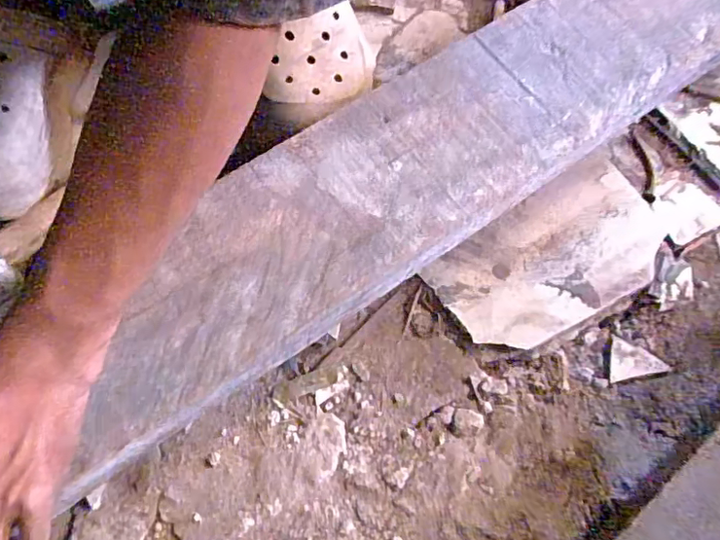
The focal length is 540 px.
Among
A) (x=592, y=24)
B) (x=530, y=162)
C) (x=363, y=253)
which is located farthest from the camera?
(x=592, y=24)

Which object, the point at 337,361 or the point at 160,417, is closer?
the point at 160,417

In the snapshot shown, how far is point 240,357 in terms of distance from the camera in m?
0.33

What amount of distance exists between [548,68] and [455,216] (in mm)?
152

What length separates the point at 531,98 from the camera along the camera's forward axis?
0.42m

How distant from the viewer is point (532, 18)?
0.44 meters

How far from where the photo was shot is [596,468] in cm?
40.8

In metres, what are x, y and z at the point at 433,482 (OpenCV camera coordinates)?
(0.052, 0.153, 0.397)

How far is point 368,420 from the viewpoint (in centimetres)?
40.6

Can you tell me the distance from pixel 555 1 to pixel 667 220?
0.672 ft

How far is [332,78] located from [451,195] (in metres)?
0.15

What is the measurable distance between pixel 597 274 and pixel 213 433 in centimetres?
32.3

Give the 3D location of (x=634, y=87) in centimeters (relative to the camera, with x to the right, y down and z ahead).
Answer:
(20.6, -13.8, 43.2)

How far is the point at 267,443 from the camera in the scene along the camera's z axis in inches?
15.21

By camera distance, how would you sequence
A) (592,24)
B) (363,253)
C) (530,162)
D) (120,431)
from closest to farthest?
(120,431) < (363,253) < (530,162) < (592,24)

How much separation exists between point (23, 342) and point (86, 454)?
3.05 inches

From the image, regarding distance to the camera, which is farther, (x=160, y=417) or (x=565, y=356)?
(x=565, y=356)

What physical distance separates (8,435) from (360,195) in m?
0.25

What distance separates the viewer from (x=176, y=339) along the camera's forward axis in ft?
1.06

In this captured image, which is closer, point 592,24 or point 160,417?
point 160,417

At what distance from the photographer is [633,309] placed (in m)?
0.45

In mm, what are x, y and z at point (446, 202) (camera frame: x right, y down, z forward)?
(58, -46, 380)

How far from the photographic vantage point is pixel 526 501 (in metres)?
0.40
